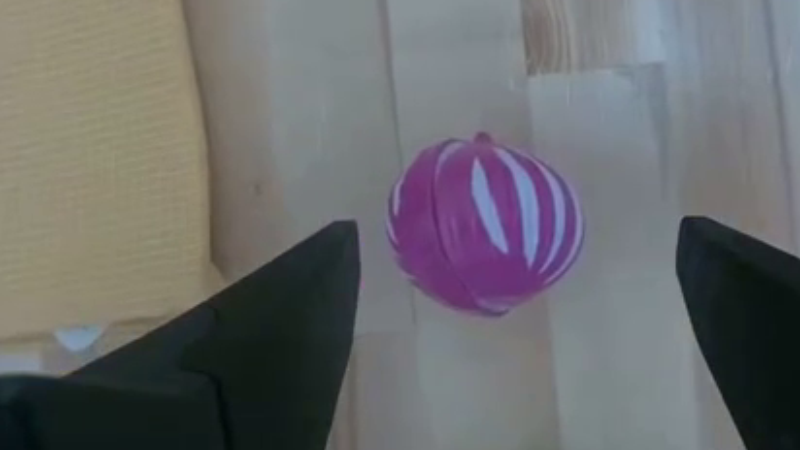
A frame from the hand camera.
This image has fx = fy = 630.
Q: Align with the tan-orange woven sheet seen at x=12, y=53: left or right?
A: Left.
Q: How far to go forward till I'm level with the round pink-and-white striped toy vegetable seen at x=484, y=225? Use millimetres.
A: Approx. 43 millimetres.
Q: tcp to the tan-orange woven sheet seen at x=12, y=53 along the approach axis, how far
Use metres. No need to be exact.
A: Approx. 0.11 metres.
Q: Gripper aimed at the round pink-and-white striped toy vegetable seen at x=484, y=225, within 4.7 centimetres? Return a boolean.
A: True
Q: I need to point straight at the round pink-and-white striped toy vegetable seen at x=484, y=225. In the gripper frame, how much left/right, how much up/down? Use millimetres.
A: Left 5 millimetres, then down 21 millimetres.
